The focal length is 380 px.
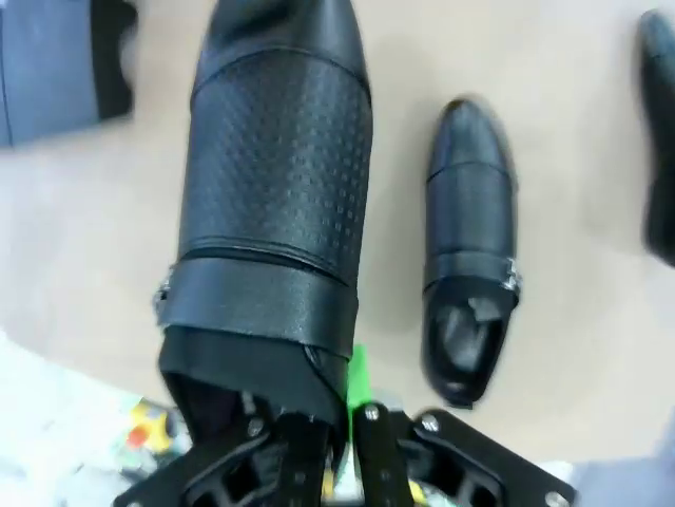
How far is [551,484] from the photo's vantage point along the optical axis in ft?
0.222

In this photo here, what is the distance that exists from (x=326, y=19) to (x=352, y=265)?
3.46 inches

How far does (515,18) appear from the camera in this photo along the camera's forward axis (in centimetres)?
29.2

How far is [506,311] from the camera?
10.85 inches

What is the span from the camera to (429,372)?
1.002 ft

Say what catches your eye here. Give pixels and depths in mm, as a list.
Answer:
- black shoe (275, 180): 108 mm

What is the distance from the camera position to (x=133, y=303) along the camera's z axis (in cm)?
45.6

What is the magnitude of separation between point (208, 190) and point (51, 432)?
739 mm

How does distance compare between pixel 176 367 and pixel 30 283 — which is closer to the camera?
pixel 176 367

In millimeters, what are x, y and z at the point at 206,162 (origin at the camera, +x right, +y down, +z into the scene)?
(-41, -31, 113)

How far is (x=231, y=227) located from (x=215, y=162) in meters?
0.023

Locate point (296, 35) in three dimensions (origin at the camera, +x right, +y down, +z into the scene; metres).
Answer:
(-0.014, -0.077, 0.114)

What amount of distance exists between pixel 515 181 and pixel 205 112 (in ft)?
0.987

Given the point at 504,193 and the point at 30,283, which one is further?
the point at 30,283

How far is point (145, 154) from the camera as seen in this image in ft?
1.331

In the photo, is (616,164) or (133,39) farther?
(133,39)

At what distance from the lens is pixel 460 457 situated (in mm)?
85

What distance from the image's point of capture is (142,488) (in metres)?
0.070
